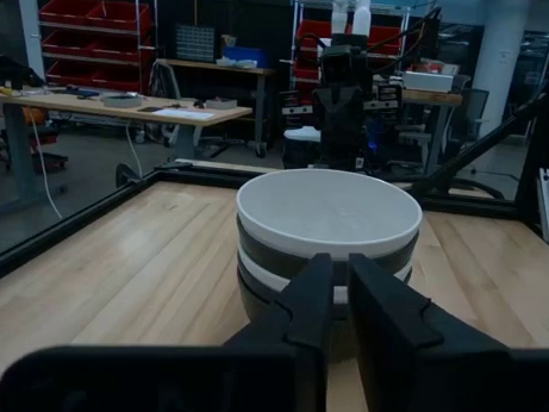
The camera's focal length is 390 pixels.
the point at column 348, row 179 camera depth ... 0.36 m
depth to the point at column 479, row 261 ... 0.53 m
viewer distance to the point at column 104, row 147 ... 4.56 m
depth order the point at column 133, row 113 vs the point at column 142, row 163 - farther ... The point at column 142, row 163
